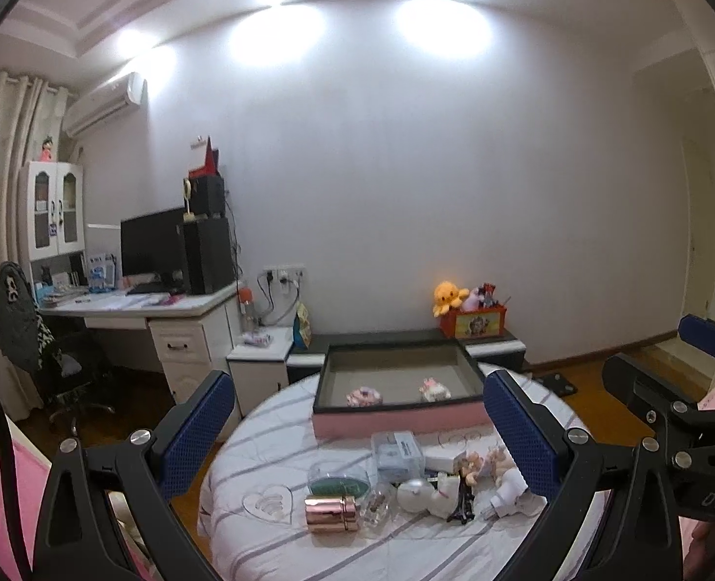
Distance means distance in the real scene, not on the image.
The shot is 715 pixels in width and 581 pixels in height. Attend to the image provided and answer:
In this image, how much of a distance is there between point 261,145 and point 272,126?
0.412ft

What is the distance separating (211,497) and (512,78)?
2.24 m

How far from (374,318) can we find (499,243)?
83.2cm

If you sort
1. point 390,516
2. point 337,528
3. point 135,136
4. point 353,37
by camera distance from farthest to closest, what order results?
point 135,136 > point 353,37 > point 390,516 > point 337,528

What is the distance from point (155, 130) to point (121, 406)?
182.9 centimetres

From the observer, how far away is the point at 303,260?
5.216 ft

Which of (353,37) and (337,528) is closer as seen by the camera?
(337,528)

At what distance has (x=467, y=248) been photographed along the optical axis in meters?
1.57

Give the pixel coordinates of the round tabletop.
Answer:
[274,550]

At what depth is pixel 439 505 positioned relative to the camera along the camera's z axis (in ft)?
0.81

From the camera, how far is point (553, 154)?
1.44 metres

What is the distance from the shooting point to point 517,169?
146.7 centimetres

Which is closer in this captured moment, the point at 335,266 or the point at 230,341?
the point at 230,341

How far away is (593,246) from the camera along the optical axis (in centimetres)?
154.0

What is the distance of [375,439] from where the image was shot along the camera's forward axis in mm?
359

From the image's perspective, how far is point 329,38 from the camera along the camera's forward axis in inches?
52.13

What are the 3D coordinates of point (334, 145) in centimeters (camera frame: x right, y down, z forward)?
(-12.1, -76.9, 146.5)

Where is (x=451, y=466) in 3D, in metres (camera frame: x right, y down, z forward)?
(0.112, 0.211, 0.303)
